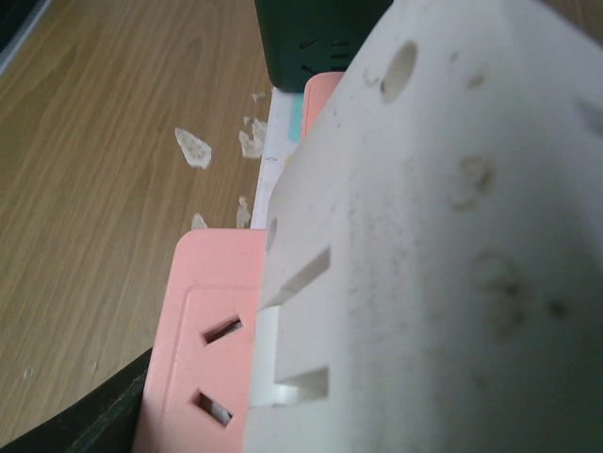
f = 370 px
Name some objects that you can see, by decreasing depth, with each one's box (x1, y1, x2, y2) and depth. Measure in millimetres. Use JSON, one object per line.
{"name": "torn paper scrap", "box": [175, 127, 212, 169], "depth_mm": 210}
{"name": "torn paper scrap", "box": [238, 118, 268, 159], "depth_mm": 209}
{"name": "torn paper scrap", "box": [236, 196, 251, 228], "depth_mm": 188}
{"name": "torn paper scrap", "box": [190, 213, 208, 230], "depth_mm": 188}
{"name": "pink power strip", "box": [133, 229, 265, 453], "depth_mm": 65}

